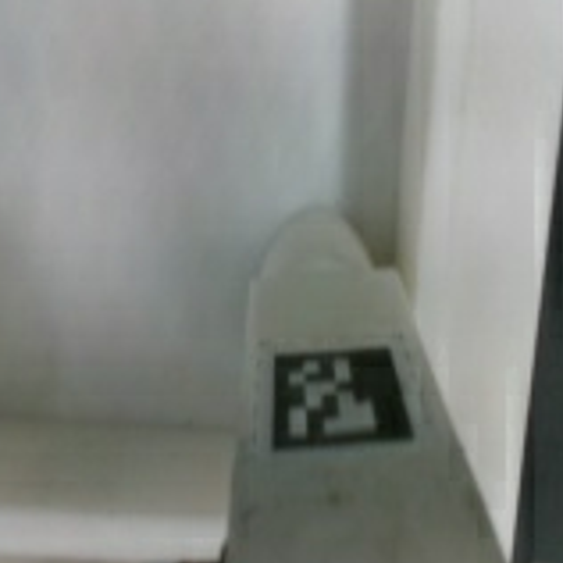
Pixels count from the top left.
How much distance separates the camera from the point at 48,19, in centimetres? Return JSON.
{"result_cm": 13.6}
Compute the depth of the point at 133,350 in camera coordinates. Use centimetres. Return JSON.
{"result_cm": 14.8}
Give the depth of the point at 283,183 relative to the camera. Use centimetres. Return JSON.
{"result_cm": 14.1}
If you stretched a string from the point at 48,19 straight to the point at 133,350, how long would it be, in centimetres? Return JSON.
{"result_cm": 4.9}
